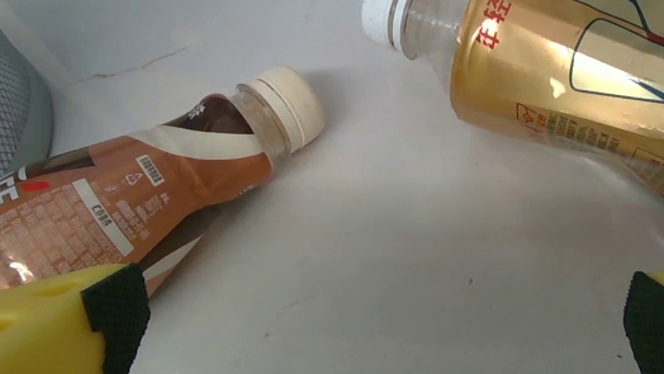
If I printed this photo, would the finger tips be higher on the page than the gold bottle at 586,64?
no

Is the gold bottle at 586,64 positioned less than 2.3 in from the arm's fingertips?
no

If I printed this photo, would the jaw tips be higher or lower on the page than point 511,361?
higher

